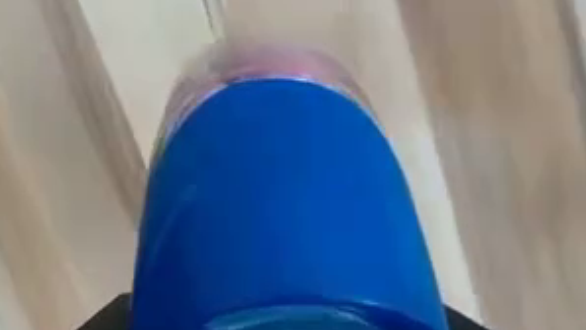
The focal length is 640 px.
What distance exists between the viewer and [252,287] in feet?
0.231

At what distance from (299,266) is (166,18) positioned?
5.40 inches

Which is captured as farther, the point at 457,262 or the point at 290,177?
the point at 457,262

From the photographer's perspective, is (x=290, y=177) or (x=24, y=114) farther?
(x=24, y=114)

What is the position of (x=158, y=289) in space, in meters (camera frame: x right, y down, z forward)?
(-0.017, 0.015, 0.077)

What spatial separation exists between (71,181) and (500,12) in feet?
0.465

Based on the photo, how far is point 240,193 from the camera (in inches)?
3.26

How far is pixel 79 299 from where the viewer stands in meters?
0.226

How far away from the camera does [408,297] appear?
0.246 ft

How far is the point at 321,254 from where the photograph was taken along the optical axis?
0.074 metres

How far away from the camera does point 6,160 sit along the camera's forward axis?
211 millimetres

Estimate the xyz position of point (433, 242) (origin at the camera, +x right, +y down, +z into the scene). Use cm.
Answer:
(4.4, 2.5, 20.9)

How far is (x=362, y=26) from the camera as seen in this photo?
7.43 inches

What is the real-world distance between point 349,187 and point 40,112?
15.1 centimetres

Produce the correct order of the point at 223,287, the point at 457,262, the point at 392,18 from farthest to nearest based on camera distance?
the point at 457,262 > the point at 392,18 > the point at 223,287

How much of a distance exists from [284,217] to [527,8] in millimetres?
132

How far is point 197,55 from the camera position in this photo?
0.639ft

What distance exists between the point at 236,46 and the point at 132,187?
0.194 feet

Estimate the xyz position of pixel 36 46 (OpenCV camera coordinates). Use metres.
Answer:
(-0.082, -0.038, 0.197)

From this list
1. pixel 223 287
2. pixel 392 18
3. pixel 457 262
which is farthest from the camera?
pixel 457 262

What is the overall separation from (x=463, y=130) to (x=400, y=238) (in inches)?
4.70

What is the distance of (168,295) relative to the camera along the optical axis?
0.075m

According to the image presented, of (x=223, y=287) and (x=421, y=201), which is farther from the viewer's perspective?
(x=421, y=201)
